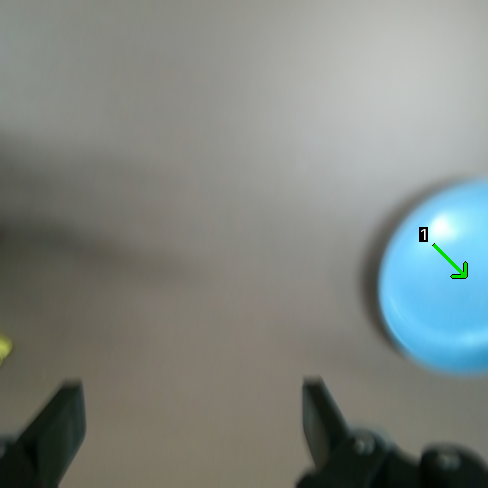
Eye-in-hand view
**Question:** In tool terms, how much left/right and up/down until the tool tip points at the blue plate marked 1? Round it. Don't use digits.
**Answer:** Right twenty-seven centimetres, then up zero centimetres.

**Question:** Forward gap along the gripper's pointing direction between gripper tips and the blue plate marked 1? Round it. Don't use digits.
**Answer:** Twenty-four centimetres.

